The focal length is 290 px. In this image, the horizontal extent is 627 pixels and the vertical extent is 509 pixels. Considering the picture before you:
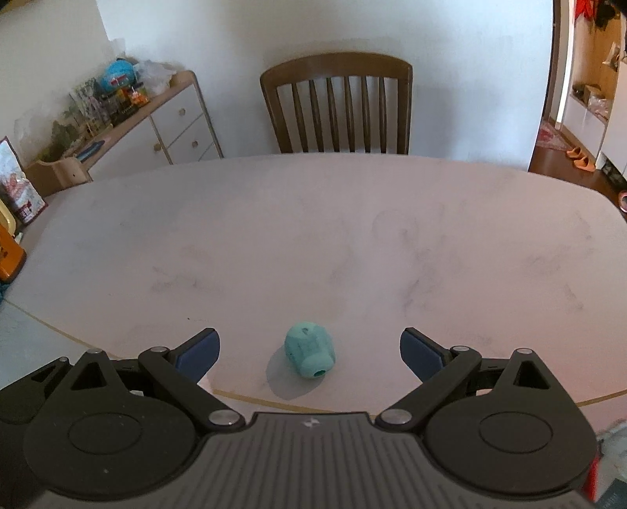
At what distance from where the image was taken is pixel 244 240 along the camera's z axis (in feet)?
0.92

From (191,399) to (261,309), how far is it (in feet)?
0.55

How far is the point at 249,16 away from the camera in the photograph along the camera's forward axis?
2.256ft

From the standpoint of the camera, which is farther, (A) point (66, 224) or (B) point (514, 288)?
(A) point (66, 224)

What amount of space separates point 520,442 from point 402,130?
0.92 metres

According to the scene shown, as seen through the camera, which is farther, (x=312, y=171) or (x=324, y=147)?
(x=324, y=147)

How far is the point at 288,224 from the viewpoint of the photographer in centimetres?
28.5

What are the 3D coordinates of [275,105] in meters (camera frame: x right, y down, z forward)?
(-0.111, -0.483, 0.811)

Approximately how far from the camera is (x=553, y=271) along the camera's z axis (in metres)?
0.20

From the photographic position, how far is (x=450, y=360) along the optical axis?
8.7 centimetres

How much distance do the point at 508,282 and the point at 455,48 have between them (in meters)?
0.88

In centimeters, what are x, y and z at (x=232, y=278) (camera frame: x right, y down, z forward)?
(-7.0, 1.5, 25.4)

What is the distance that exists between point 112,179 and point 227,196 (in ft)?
1.06

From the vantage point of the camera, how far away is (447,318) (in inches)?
7.76

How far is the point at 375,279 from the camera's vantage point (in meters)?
0.23

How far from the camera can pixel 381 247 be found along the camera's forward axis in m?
0.25

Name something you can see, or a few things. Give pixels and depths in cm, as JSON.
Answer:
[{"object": "teal toy", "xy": [310, 355], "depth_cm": 17.7}]

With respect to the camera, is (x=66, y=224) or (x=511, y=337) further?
(x=66, y=224)
